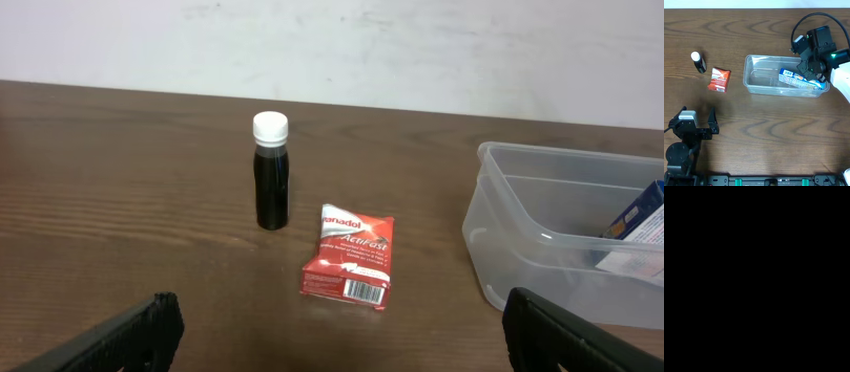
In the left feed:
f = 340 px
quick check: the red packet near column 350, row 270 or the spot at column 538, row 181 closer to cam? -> the red packet near column 350, row 270
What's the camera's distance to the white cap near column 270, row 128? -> 287 millimeters
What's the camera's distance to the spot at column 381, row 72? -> 549 millimeters
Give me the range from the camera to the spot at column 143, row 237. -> 313 millimeters
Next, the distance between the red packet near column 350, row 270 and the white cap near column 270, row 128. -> 133 millimeters
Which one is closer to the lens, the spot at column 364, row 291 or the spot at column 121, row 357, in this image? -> the spot at column 121, row 357
